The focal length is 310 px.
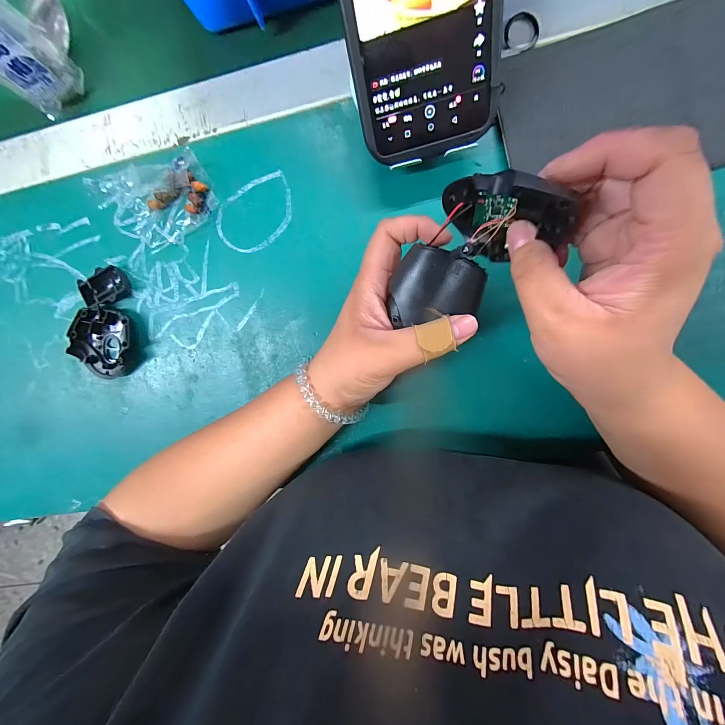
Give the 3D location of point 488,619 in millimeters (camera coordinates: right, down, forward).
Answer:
(58, 118, 140)

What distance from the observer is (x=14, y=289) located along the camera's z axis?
0.916ft

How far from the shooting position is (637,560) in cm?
14.2

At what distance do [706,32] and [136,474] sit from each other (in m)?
0.498

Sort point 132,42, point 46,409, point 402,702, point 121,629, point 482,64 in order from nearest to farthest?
point 402,702 → point 121,629 → point 482,64 → point 132,42 → point 46,409

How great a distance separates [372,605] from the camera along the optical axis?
0.459ft

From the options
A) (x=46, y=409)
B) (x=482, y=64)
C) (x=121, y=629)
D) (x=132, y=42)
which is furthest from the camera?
(x=46, y=409)

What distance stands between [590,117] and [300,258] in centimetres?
22.6

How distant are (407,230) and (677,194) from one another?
113mm

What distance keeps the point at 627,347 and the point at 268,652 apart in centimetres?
20.8

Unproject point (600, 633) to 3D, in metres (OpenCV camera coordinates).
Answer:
(0.097, 0.110, 0.124)

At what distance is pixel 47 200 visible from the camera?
0.265 meters

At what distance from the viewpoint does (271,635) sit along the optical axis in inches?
5.30

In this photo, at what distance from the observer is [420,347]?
160 millimetres

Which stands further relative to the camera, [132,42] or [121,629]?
[132,42]

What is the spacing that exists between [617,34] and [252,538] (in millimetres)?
403

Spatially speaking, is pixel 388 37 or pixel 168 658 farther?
pixel 388 37

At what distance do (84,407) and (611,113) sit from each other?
1.625ft

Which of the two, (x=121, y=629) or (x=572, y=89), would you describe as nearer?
(x=121, y=629)

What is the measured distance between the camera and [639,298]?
127 millimetres

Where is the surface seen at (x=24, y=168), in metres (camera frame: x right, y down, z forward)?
(-0.293, -0.168, 0.264)

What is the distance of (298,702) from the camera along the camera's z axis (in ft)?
0.384

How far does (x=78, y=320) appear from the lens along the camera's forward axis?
26.2cm
